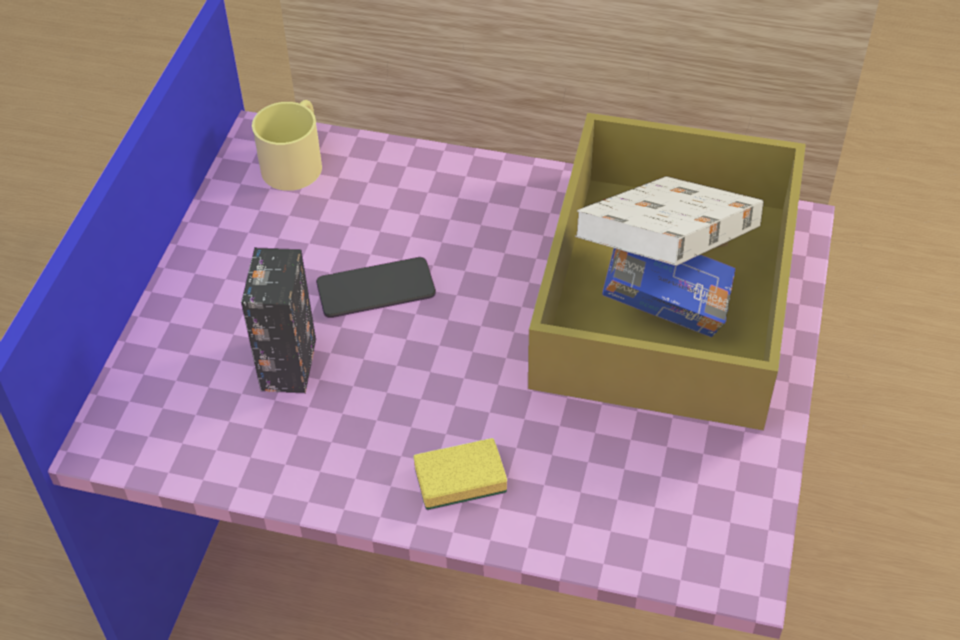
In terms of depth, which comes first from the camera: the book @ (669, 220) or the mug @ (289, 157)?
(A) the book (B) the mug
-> (A) the book
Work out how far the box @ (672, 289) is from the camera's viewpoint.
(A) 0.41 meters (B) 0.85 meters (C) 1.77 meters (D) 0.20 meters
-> (C) 1.77 meters
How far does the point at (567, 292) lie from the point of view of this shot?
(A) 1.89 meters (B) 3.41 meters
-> (A) 1.89 meters
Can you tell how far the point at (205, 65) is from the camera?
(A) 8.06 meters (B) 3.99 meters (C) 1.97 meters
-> (C) 1.97 meters
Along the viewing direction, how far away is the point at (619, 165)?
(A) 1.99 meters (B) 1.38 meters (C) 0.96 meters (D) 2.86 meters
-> (A) 1.99 meters
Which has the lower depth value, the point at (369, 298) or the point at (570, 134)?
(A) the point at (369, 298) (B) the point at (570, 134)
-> (A) the point at (369, 298)
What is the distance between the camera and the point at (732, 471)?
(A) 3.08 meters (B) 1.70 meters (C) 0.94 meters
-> (B) 1.70 meters
